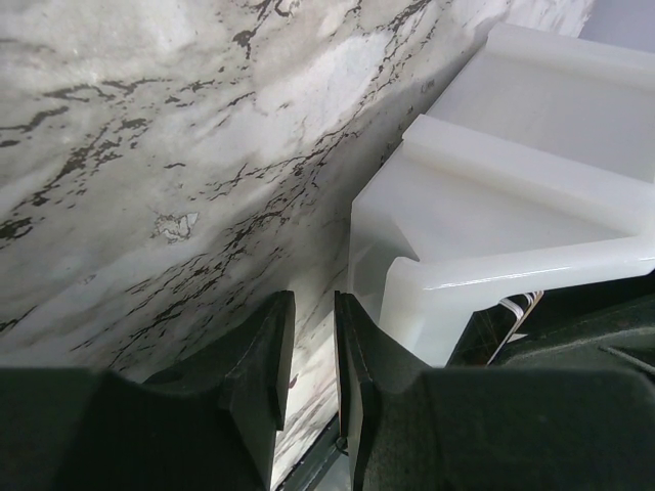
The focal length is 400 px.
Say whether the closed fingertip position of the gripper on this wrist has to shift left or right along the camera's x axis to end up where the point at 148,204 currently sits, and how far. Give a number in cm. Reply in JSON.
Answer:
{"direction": "left", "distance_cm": 3.1}

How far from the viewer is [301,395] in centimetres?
23.5

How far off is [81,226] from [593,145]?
0.492 ft

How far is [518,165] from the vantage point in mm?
124

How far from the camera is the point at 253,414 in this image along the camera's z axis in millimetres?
84

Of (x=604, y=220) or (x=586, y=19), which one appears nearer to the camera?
(x=604, y=220)

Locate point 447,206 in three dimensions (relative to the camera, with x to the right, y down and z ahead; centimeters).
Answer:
(3.6, -1.4, 12.3)

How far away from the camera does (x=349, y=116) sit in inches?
5.05

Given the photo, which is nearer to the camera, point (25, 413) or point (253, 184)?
point (25, 413)

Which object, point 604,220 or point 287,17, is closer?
point 287,17

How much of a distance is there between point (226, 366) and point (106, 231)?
3.5 cm

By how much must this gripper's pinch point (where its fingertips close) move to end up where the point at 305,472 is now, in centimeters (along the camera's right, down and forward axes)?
(-1.6, 18.2, 21.2)

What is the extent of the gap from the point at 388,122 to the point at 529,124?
0.051 metres

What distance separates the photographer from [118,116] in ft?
0.223

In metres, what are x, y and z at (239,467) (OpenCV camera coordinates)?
(-0.017, 0.040, 0.074)

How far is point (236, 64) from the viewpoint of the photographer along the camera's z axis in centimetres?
8.3

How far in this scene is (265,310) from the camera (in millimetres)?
119

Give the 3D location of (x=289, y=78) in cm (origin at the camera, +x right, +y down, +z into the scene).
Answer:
(-1.0, -4.2, 9.7)

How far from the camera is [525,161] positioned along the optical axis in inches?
4.93

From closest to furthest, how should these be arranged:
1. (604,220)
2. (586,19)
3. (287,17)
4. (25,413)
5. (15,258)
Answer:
(25,413), (15,258), (287,17), (604,220), (586,19)

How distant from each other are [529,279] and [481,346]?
0.041m

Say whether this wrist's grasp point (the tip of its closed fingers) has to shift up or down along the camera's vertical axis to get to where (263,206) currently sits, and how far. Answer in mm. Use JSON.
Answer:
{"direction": "up", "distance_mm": 31}

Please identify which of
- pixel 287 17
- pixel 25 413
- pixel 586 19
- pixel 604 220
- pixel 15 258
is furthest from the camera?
pixel 586 19

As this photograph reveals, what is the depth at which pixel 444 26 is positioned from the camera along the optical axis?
6.00 inches

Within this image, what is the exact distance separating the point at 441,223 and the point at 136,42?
88 millimetres

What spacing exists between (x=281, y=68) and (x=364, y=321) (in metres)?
0.067

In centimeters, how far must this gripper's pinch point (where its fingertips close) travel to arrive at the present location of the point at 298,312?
2.4
